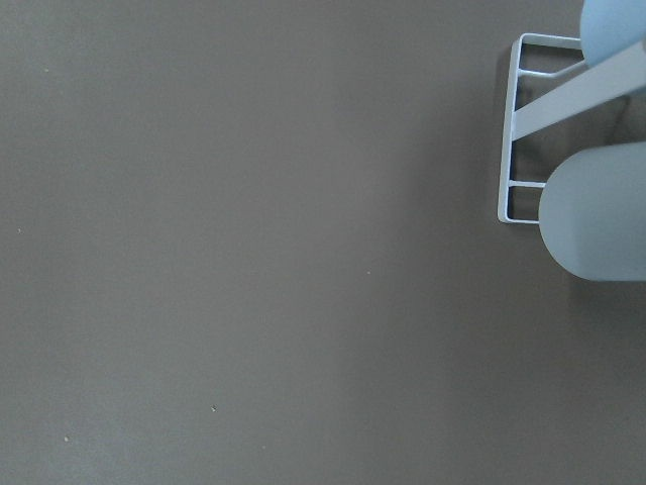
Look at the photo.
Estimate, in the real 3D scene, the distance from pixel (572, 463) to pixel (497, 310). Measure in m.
Roughly 0.128m.
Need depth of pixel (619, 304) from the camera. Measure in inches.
Roughly 13.6in.
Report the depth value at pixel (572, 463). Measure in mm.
Roughly 348mm.
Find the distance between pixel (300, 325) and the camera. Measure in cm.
Roughly 34.4cm.
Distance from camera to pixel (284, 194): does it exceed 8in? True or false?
True.
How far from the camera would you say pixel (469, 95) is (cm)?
Roughly 34.2cm.
